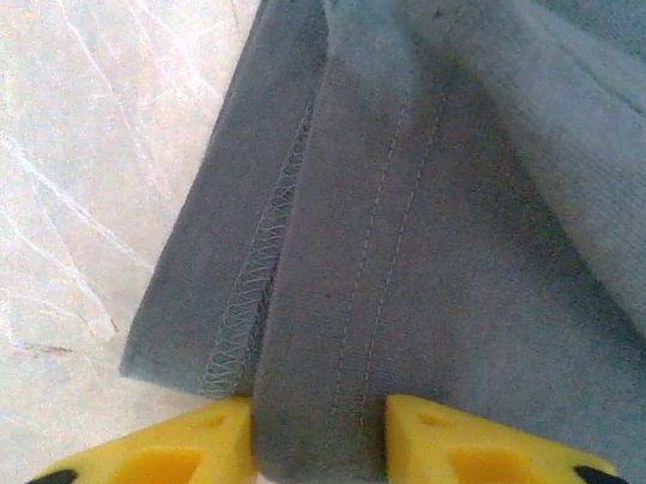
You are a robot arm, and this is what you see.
1. Please tell me the depth of the folded hem at (320, 409) as seen from the camera. (Unit: m)
About 0.088 metres
2. Along the viewing direction, how far away is pixel (537, 388) in m?
About 0.091 metres
3. How far apart are pixel (158, 79) and the folded hem at (320, 409) in real space, point to point in m?
About 0.069 metres
